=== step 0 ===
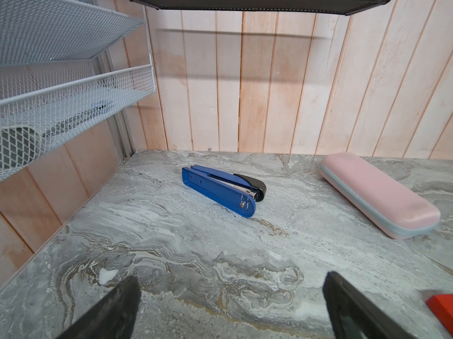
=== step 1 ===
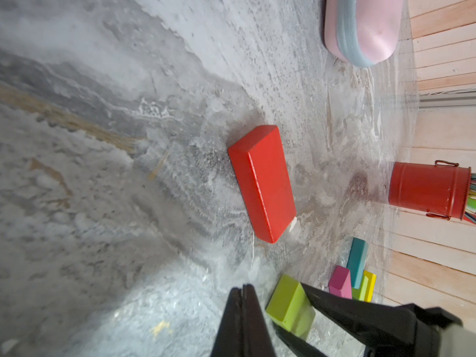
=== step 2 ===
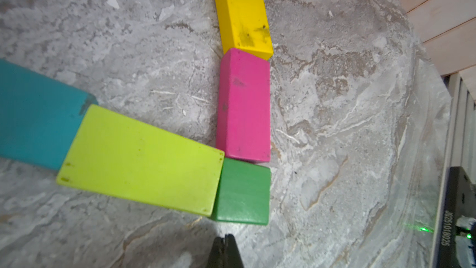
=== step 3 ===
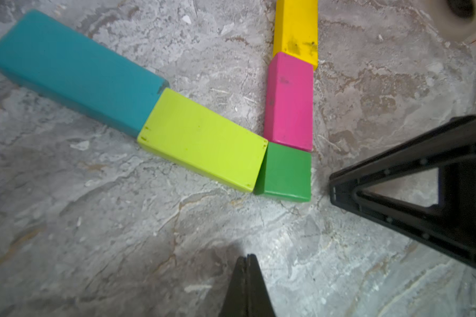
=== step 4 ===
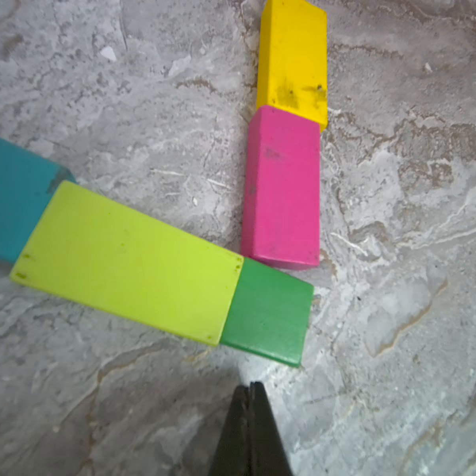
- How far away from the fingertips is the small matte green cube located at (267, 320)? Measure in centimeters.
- 2.7 centimetres away.
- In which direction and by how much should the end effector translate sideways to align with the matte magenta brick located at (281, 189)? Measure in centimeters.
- 1.2 centimetres right, roughly.
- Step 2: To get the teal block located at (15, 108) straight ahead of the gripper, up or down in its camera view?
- Up, in the image.
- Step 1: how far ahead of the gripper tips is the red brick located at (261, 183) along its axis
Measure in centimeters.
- Roughly 3.8 centimetres ahead of the tips.
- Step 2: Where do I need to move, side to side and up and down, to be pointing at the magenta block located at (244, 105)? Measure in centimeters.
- The offset is 1.1 centimetres right and 5.6 centimetres up.
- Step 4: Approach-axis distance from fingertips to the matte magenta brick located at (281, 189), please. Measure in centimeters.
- I'd say 3.8 centimetres.
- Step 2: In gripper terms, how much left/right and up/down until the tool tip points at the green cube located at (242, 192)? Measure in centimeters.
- I'd say 0.9 centimetres right and 2.3 centimetres up.
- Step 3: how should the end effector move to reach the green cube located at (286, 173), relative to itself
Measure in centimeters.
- 2.2 centimetres right, 3.8 centimetres up and 2.4 centimetres forward, relative to the hand.
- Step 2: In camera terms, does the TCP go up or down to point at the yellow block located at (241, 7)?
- In the picture, up.
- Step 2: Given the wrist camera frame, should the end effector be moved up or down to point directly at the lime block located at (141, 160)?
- Up, in the image.
